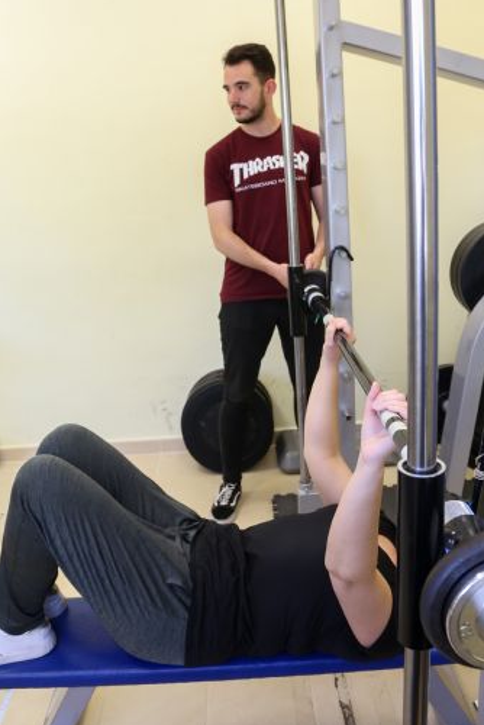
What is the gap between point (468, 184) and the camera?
8.60 feet

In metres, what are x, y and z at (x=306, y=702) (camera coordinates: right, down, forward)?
(0.15, 0.82, 1.60)

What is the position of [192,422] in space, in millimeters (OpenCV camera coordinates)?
(-202, 241, 2648)

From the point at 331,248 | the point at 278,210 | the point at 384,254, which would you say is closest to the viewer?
the point at 331,248

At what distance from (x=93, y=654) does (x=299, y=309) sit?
932 mm

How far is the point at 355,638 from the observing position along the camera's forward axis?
1148 mm

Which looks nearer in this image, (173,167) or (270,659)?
(270,659)

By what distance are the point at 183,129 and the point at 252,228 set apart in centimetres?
57

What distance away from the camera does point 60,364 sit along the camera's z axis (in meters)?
2.83

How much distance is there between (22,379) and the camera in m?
2.85

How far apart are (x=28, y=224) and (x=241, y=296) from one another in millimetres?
997

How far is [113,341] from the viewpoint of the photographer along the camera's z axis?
9.12ft

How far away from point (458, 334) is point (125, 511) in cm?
197

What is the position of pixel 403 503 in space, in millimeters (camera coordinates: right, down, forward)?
(138, 121, 567)

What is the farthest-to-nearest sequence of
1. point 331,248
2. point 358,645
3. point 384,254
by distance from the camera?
point 384,254, point 331,248, point 358,645

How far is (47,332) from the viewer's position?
2776 mm

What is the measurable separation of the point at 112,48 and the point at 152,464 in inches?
66.0

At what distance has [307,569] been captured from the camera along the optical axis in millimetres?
1206

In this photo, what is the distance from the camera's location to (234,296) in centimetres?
229

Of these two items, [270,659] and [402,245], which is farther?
[402,245]

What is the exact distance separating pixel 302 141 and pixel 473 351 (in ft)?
3.12

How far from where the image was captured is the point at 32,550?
1241 millimetres

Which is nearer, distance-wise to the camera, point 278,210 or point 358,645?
point 358,645
